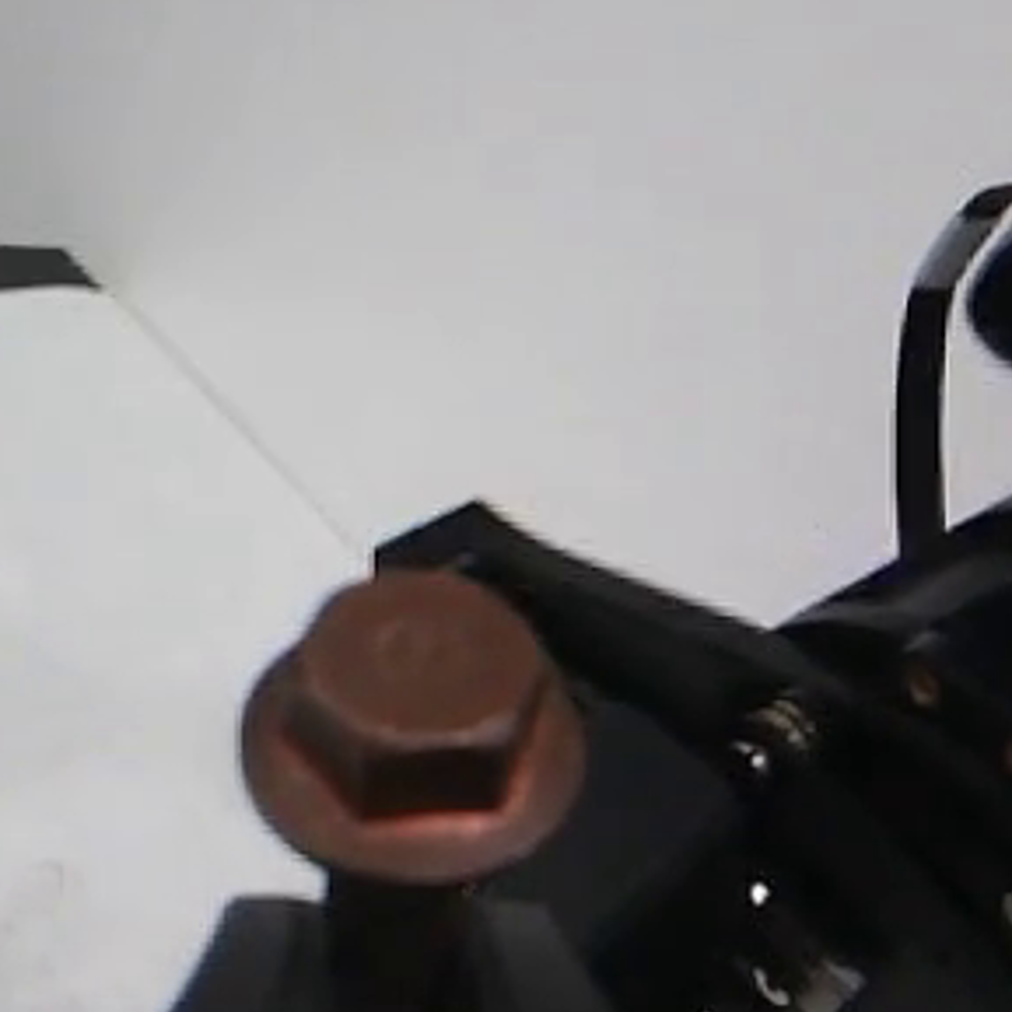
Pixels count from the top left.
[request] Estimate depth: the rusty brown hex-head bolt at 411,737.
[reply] 0.094 m
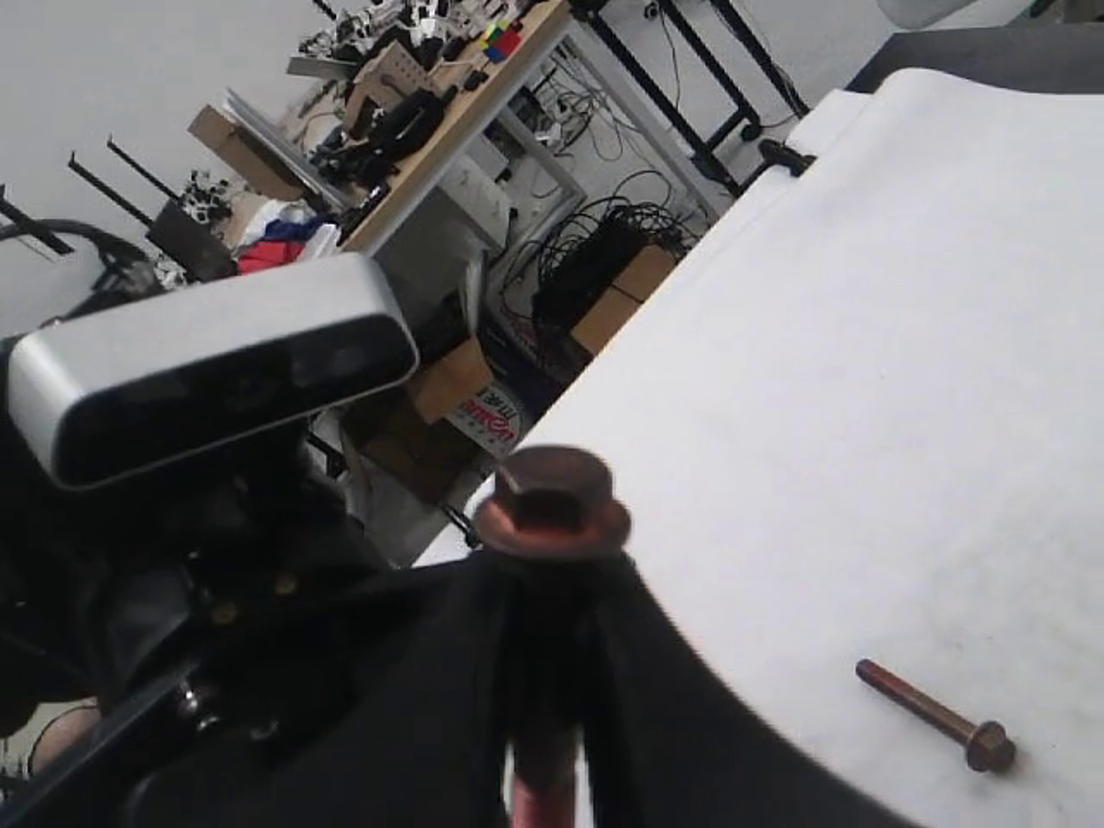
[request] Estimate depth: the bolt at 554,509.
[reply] 0.110 m
